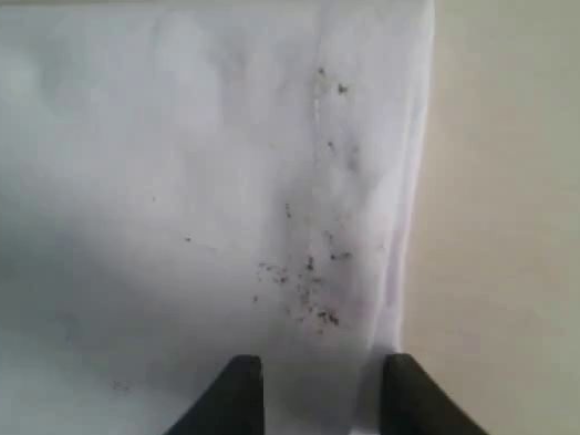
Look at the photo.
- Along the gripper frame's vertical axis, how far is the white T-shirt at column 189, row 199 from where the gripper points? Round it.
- up 0.04m
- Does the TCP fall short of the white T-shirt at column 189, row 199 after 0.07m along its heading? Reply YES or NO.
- NO
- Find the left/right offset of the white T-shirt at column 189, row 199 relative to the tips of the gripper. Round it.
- left 0.03m
